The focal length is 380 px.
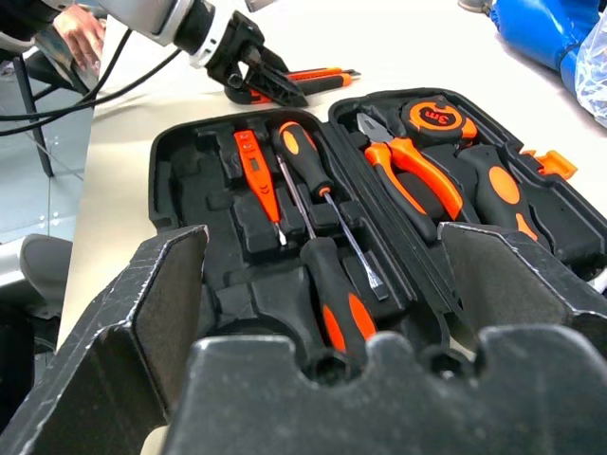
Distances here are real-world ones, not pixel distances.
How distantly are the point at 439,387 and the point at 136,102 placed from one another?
0.399m

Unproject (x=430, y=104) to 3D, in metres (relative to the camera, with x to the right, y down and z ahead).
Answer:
(0.121, -0.112, 0.344)

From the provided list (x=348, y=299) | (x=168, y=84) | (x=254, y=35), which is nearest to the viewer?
(x=348, y=299)

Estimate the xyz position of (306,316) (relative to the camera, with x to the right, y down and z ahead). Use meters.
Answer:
(0.005, 0.049, 0.205)

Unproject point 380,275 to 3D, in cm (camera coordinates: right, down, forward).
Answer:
(5.1, 3.0, 23.2)

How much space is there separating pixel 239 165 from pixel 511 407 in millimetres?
267

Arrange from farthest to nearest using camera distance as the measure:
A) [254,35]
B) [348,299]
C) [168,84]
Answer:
[168,84] > [254,35] > [348,299]

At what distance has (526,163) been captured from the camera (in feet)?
0.951

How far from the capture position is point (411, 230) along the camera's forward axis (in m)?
0.238

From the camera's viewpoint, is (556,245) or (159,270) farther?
(556,245)

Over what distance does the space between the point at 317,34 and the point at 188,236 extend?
0.490 m

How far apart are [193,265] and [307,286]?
13.6 cm

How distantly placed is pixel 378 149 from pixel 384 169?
23 mm

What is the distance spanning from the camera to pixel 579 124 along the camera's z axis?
385mm

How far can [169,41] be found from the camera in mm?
314

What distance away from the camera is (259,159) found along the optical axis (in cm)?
29.2

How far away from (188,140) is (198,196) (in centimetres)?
6.0

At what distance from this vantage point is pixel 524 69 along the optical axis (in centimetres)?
46.3

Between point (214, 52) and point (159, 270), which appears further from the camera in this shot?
point (214, 52)

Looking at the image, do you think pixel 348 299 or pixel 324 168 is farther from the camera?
pixel 324 168

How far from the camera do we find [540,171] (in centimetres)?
29.1

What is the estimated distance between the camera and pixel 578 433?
0.127 feet

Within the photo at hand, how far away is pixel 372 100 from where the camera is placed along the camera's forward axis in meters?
0.345
